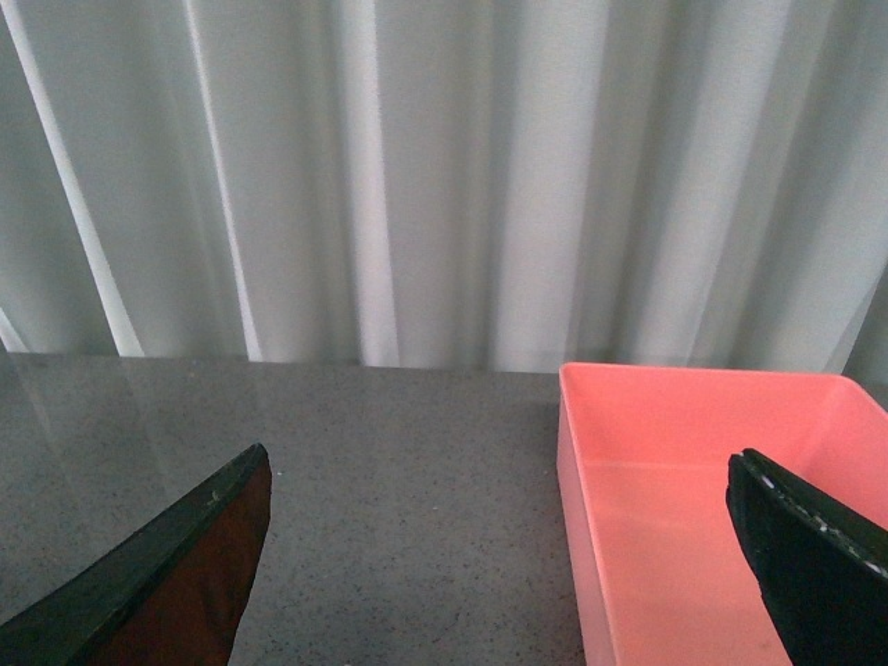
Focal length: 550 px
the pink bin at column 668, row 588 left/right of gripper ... right
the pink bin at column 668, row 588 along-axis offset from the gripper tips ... 7.5 in
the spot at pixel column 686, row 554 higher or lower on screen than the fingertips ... lower
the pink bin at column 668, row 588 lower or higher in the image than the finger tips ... lower
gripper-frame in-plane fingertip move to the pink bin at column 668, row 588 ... right: 6.3 in, then down: 11.9 in
